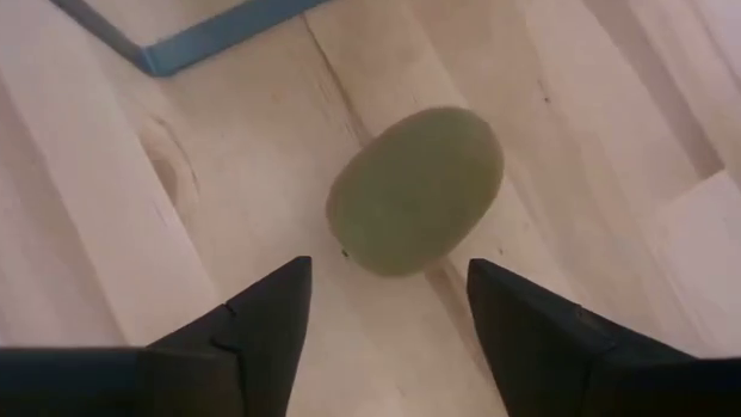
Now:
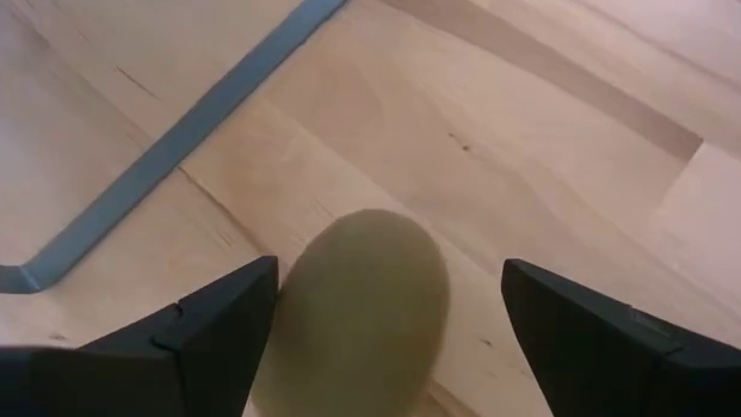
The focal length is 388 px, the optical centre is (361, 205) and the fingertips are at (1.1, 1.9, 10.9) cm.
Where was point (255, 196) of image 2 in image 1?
[361, 69]
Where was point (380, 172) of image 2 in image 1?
[471, 90]
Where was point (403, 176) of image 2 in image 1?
[489, 101]
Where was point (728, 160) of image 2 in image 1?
[734, 192]
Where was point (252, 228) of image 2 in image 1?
[349, 91]
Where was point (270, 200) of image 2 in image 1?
[372, 76]
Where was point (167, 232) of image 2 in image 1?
[277, 69]
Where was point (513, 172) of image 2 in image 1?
[574, 135]
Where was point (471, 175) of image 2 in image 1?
[542, 123]
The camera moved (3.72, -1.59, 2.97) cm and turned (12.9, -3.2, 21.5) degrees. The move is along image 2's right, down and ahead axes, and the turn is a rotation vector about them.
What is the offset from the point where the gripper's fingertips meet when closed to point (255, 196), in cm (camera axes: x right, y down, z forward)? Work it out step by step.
Match in image 1: (361, 69)
Lens distortion: small
Without the rotation = (361, 69) rotated by (-12.9, 3.2, -21.5) degrees = (350, 165)
Shift in x = 350 - 255 = 95 px
Pixels from centre = 350 - 361 = -11 px
Depth = (focal length * move right - pixels from centre * move ahead) / shift = (388 * 3.72 - (-11) * 2.97) / 95 = (1443.36 - (-32.67)) / 95 = 1476.03 / 95 = 15.5 cm
Right of the camera = (x - centre x) * depth / focal length = (255 - 361) * 15.5 / 388 = -4.2 cm
Down from the camera = (y - centre y) * depth / focal length = (196 - 205) * 15.5 / 388 = -0.4 cm
Offset = (right, down, depth) - fingertips = (-4.2, -0.4, 15.5) - (1.1, 1.9, 10.9) = (-5.3, -2.3, 4.6) cm
Would the fingertips close on that exact spot? no
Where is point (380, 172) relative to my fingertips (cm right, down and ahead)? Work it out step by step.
Match in image 1: (471, 90)
Lens distortion: small
Without the rotation = (471, 90) rotated by (-12.9, 3.2, -21.5) degrees = (456, 143)
Shift in x = 456 - 380 = 76 px
Pixels from centre = 456 - 361 = 95 px
Depth = (focal length * move right - pixels from centre * move ahead) / shift = (388 * 3.72 - 95 * 2.97) / 76 = (1443.36 - 282.15) / 76 = 1161.21 / 76 = 15.3 cm
Right of the camera = (x - centre x) * depth / focal length = (380 - 361) * 15.3 / 388 = 0.7 cm
Down from the camera = (y - centre y) * depth / focal length = (172 - 205) * 15.3 / 388 = -1.3 cm
Offset = (right, down, depth) - fingertips = (0.7, -1.3, 15.3) - (1.1, 1.9, 10.9) = (-0.4, -3.2, 4.4) cm
Would the fingertips close on that exact spot? no
